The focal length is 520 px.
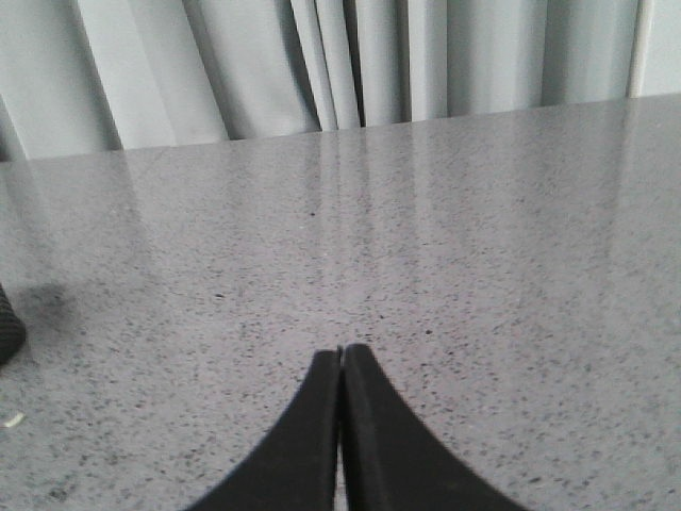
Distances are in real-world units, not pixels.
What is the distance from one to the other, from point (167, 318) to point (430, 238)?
17.4cm

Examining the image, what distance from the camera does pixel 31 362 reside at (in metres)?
0.273

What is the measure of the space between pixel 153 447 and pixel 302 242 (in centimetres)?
18.1

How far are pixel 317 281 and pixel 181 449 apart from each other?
0.431 feet

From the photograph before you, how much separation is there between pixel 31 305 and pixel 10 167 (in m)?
0.370

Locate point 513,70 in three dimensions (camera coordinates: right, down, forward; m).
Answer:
(0.198, -0.203, 0.614)

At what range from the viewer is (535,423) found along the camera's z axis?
0.204 meters

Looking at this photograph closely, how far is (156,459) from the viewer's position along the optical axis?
0.682 ft

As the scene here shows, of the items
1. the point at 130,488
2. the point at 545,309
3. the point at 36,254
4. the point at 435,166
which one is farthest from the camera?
the point at 435,166

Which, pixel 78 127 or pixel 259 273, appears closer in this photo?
pixel 259 273

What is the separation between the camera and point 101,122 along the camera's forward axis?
25.27 inches

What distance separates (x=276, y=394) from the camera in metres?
0.233

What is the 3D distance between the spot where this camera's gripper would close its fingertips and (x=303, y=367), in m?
0.133

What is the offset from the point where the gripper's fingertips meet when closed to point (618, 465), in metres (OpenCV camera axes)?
(0.095, 0.046, 0.067)

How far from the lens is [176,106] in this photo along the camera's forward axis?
609mm

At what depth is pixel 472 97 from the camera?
640 mm

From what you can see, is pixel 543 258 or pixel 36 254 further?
pixel 36 254

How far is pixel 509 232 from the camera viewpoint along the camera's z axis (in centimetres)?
34.9

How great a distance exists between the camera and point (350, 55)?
62.2 centimetres

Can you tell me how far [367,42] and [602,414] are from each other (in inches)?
20.12

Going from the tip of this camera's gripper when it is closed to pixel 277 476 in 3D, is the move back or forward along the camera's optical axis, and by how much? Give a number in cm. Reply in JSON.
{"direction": "back", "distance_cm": 4.9}

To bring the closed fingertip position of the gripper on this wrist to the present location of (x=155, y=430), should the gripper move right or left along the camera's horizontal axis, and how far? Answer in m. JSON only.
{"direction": "left", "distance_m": 0.080}

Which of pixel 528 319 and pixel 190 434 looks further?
pixel 528 319

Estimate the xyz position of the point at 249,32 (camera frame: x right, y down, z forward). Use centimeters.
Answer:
(-11.1, -24.8, 61.3)

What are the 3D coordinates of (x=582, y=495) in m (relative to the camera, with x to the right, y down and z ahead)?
(0.079, 0.084, 0.175)

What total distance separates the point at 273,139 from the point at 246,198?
0.179 metres

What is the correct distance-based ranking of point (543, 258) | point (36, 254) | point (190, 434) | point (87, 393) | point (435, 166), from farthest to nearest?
point (435, 166) > point (36, 254) > point (543, 258) > point (87, 393) > point (190, 434)
